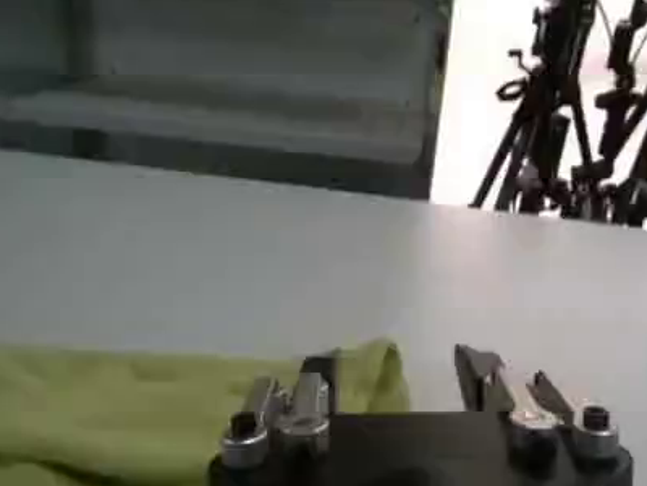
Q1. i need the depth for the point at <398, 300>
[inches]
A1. The camera is 15.3 in from the point at <398, 300>.

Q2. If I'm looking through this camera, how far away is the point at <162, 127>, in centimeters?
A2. Estimated at 113.9 cm.

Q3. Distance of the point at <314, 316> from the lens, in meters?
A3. Somewhere near 0.366 m.

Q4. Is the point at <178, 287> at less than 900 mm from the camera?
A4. Yes.

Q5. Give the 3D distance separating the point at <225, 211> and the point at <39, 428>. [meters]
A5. Straight line: 0.298 m.

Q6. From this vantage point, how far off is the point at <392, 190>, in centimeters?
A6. Somewhere near 142.0 cm.

